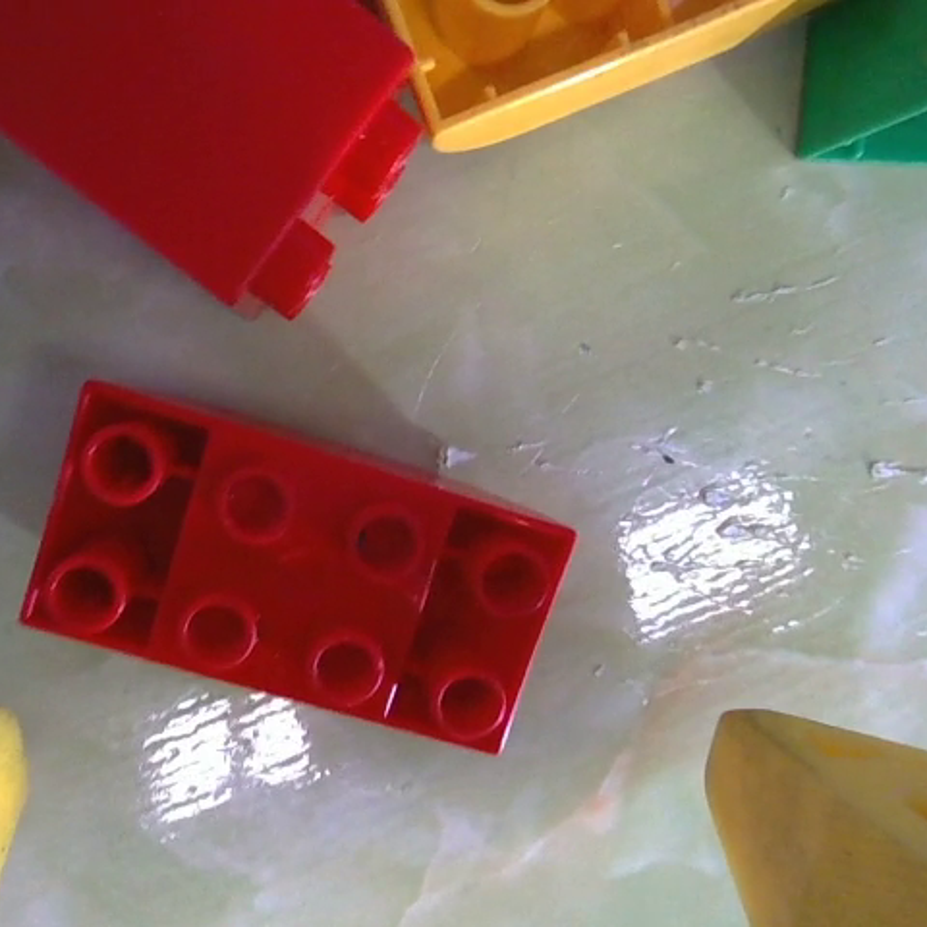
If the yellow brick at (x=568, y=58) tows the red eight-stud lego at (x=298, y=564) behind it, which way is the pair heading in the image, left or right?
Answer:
Right
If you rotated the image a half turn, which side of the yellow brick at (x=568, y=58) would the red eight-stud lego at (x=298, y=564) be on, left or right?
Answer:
Right
